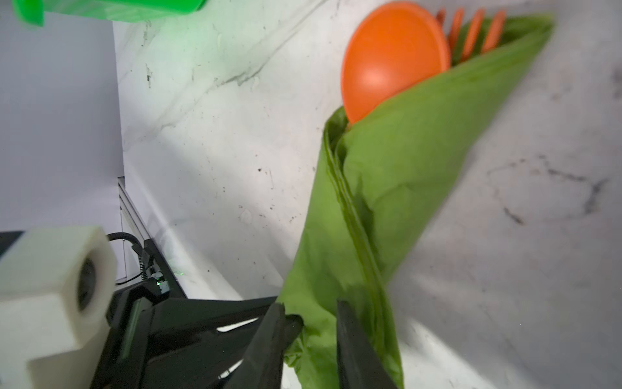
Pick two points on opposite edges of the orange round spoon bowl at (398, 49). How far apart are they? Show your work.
Actual size ≈ 2.5 cm
Opposite edges: (364, 19), (404, 89)
Apparent size = √((404 - 364)² + (89 - 19)²) = 81 px
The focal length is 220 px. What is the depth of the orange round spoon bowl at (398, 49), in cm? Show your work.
Depth = focal length · actual size / apparent size = 220 · 2.5 / 81 = 6.8 cm
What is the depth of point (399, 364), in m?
0.09
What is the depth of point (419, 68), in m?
0.07
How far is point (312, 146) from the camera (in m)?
0.12
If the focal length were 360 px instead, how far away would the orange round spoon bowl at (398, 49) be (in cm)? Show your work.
Depth = focal length · actual size / apparent size = 360 · 2.5 / 81 = 11.1 cm
